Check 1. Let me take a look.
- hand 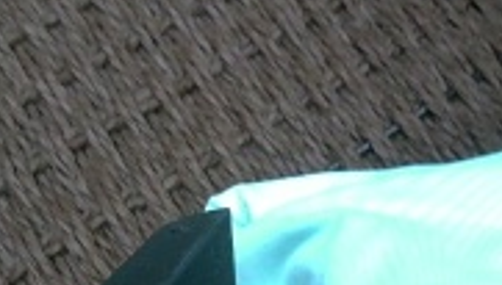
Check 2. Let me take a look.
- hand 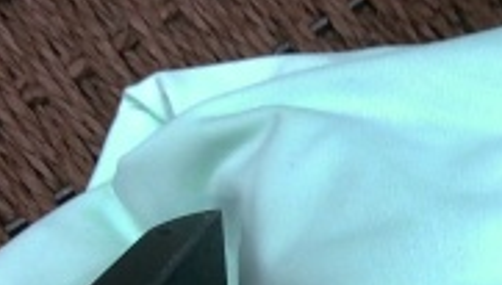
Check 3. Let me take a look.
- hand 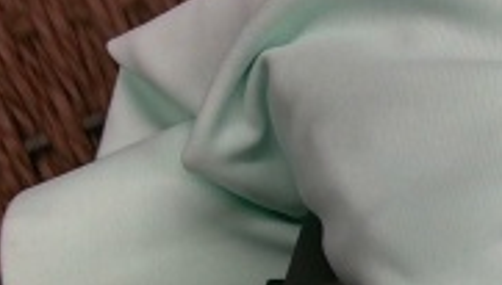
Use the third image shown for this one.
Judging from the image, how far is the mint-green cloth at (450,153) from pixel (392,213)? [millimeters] Just about 10 mm.
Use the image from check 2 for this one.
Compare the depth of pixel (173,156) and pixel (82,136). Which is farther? Pixel (82,136) is the farther one.
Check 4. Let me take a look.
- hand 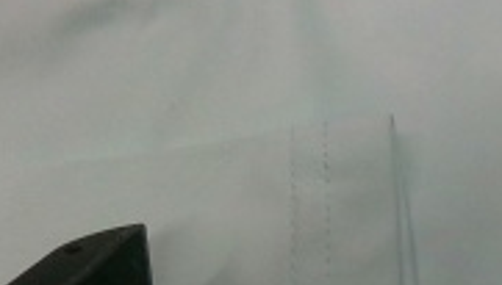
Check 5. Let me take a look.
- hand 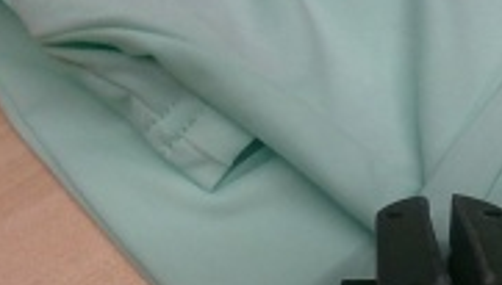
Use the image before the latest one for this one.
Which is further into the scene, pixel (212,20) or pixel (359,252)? Pixel (212,20) is further.
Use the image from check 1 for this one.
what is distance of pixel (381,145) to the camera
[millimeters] 183 mm, roughly.
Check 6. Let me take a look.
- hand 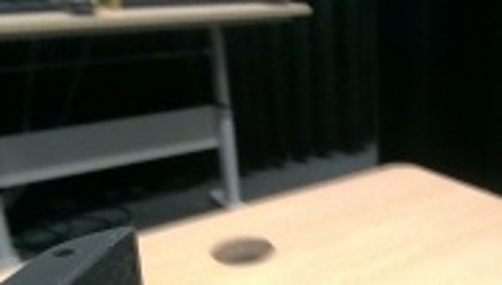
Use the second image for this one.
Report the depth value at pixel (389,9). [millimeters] The camera is 149 mm from pixel (389,9).
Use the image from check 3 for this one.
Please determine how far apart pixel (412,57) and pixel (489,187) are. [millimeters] Roughly 20 mm.
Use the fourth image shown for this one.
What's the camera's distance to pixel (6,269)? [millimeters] Maybe 115 mm.
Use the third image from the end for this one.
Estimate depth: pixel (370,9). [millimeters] About 134 mm.
